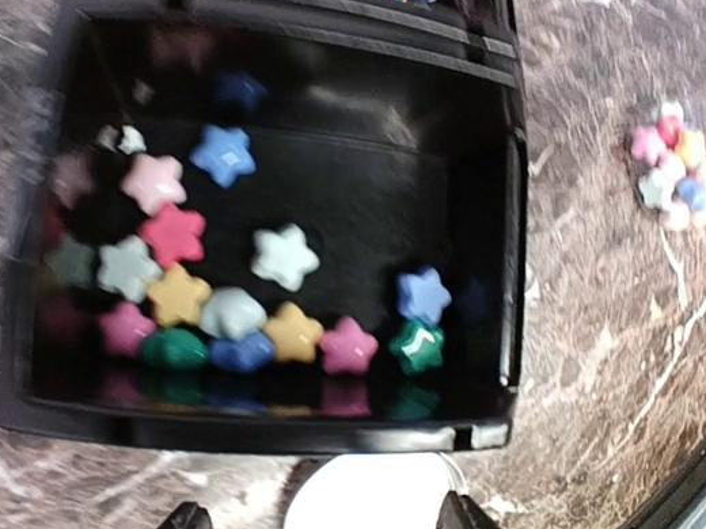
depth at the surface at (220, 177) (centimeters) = 17.2
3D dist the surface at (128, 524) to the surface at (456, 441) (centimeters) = 14.3
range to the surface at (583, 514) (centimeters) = 23.0
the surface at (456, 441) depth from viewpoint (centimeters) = 12.1
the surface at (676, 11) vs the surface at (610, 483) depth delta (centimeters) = 6.3
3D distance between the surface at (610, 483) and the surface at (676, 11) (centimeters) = 38.1
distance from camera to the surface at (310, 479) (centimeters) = 18.2
